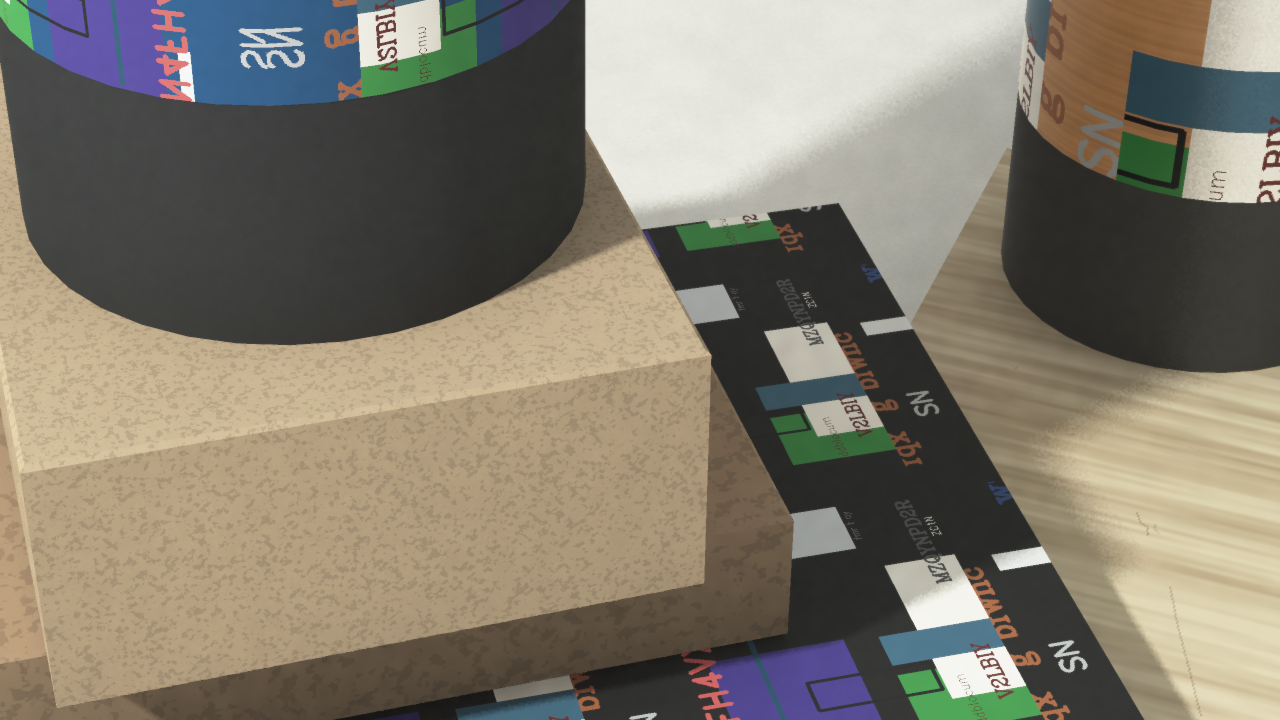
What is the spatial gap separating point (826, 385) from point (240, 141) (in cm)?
16.3

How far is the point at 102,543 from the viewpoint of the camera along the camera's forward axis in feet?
1.239

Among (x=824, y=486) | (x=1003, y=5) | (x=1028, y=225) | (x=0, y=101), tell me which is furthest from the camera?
(x=1003, y=5)

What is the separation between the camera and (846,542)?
1.527ft

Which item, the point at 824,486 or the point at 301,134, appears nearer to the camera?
the point at 301,134

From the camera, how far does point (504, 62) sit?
38.0 centimetres

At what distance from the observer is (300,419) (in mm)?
376

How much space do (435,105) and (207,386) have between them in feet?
0.169

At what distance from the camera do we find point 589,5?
0.660 meters

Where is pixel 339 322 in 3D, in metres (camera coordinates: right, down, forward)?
(-0.043, -0.005, 0.389)

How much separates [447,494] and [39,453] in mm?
59

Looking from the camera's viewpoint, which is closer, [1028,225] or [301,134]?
[301,134]

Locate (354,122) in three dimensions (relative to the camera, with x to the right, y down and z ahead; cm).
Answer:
(-3.9, -3.3, 37.1)

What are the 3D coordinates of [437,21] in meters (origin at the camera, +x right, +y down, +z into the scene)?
(-0.028, -0.046, 0.367)

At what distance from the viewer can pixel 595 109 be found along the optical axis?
62.0cm

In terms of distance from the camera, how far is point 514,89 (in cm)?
38.4

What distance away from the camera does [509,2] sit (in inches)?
14.78

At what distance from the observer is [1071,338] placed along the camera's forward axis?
0.544 m

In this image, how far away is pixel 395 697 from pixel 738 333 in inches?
4.71

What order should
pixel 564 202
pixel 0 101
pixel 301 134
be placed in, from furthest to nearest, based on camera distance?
pixel 0 101
pixel 564 202
pixel 301 134

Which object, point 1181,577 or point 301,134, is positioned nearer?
point 301,134

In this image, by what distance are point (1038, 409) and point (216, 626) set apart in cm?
19.5

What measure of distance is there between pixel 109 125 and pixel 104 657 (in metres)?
0.077
